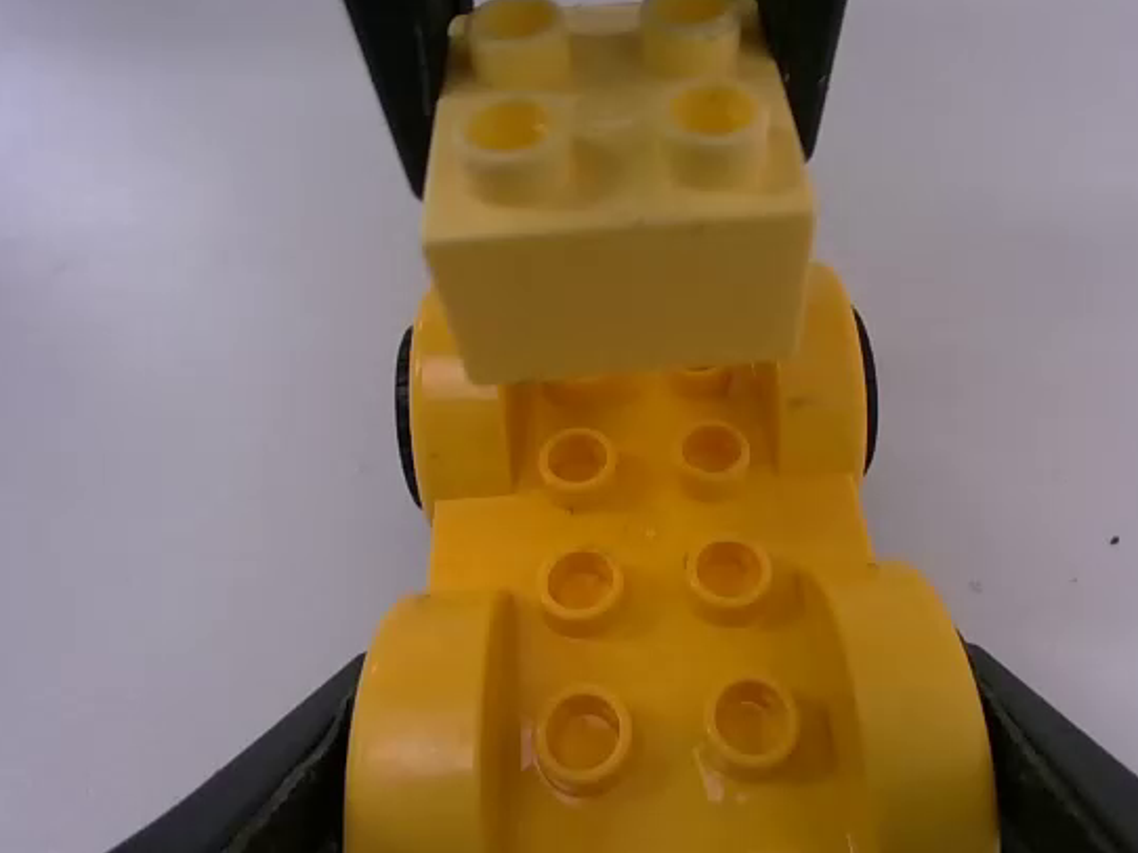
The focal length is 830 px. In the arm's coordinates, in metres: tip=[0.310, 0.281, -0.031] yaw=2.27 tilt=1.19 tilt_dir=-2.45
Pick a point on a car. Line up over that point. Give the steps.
Car: at (651, 522)
Spot straight below the gripper: (673, 696)
Offset right in the picture ≈ -0.003 m
Offset up in the picture ≈ 0.017 m
Picture right, in the arm's axes = (cos(yaw), sin(yaw)) = (cos(2.27), sin(2.27)) = (-0.644, 0.765)
Picture up, in the arm's axes = (-sin(yaw), cos(yaw)) = (-0.765, -0.644)
Move = offset right × picture right + offset up × picture up = -0.003 × (-0.644, 0.765) + 0.017 × (-0.765, -0.644) = (-0.011, -0.013) m
Goal = tip + move = (0.310, 0.281) + (-0.011, -0.013) = (0.299, 0.268) m
Distance to move = √((-0.011)² + (-0.013)²) = 0.017 m
Lined up before moving (within 0.02 m)? 0.017 < 0.02, so yes
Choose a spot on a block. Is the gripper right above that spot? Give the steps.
Block: at (624, 282)
Spot straight below the gripper: (673, 696)
Offset right in the picture ≈ -0.006 m
Offset up in the picture ≈ 0.018 m
Picture right, in the arm's axes = (cos(yaw), sin(yaw)) = (cos(2.27), sin(2.27)) = (-0.644, 0.765)
Picture up, in the arm's axes = (-sin(yaw), cos(yaw)) = (-0.765, -0.644)
Move = offset right × picture right + offset up × picture up = -0.006 × (-0.644, 0.765) + 0.018 × (-0.765, -0.644) = (-0.010, -0.016) m
Goal = tip + move = (0.310, 0.281) + (-0.010, -0.016) = (0.300, 0.265) m
Distance to move = √((-0.010)² + (-0.016)²) = 0.019 m
Lined up (within 0.02 m)? 0.019 < 0.02, so yes
